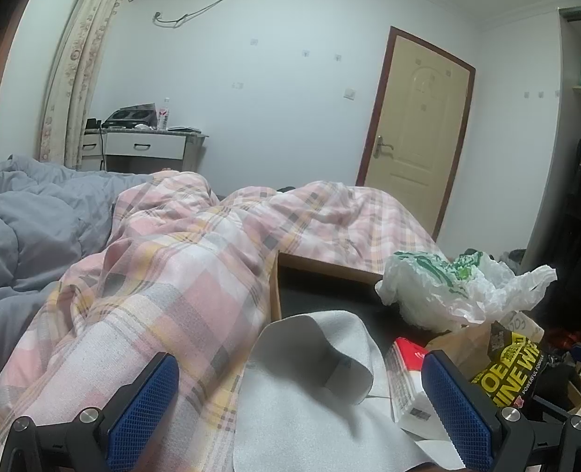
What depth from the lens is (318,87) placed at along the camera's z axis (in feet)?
6.214

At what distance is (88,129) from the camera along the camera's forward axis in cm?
143.1

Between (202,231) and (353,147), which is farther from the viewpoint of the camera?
(353,147)

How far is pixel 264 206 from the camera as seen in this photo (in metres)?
0.454

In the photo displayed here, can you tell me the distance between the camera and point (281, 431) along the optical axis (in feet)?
0.321

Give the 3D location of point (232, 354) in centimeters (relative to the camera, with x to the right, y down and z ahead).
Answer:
(-3.1, 6.1, 13.8)

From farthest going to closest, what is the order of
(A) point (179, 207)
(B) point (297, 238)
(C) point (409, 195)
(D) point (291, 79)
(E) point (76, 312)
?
(C) point (409, 195), (D) point (291, 79), (A) point (179, 207), (B) point (297, 238), (E) point (76, 312)

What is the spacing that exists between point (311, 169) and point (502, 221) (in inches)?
56.11

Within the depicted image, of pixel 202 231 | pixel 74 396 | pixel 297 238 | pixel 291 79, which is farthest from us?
pixel 291 79

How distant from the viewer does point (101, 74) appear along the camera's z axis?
1.636 meters

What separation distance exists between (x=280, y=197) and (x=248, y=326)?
36.2 cm

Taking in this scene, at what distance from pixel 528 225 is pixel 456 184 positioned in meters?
0.908

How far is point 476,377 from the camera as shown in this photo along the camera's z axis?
0.161 meters

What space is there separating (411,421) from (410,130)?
2.318 meters

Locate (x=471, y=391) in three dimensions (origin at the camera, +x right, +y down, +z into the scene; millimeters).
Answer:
(59, 49, 69)

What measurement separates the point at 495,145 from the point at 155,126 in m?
2.384

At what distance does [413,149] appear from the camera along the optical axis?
2.085 metres

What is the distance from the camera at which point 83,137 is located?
1422 millimetres

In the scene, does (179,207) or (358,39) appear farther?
(358,39)

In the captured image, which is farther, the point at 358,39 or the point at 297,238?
the point at 358,39

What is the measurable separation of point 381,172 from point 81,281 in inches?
86.87

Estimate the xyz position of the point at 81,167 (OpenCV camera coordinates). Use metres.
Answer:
(-1.356, -0.490, 1.481)

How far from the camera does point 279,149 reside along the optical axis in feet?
6.605
